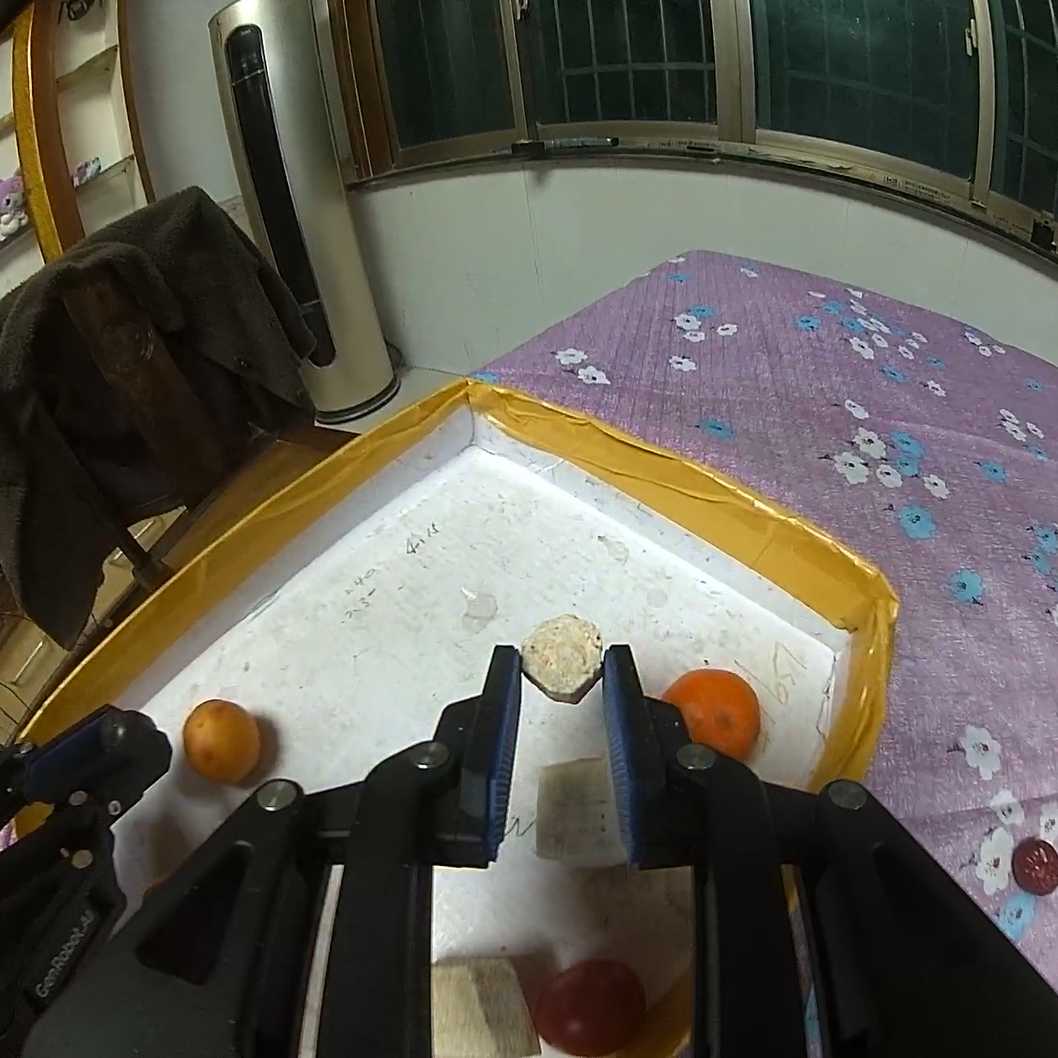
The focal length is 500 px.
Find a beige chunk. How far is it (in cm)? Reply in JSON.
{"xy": [565, 652], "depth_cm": 11.8}
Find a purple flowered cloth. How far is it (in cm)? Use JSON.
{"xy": [954, 456], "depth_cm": 24.3}
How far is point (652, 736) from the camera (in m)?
0.080
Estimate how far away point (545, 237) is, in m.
1.229
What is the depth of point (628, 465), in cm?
20.4
